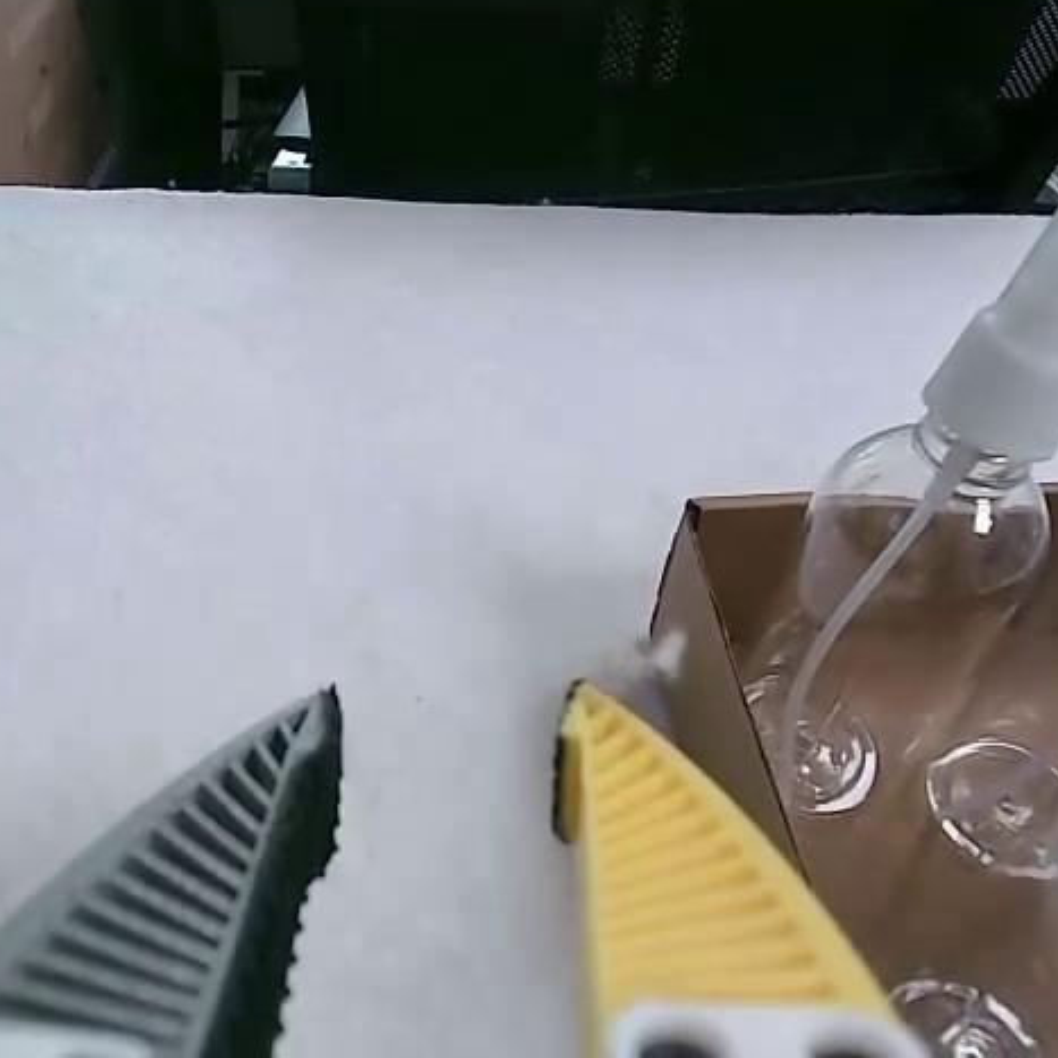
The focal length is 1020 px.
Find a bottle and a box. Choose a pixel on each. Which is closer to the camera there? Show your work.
Bottle: pixel (927, 526), depth ≈ 18.8 cm
Box: pixel (918, 909), depth ≈ 22.8 cm
Comparison: 18.8 < 22.8
Closer to the camera: bottle
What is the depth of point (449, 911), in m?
0.226
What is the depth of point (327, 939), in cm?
22.1
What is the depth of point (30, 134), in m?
1.184
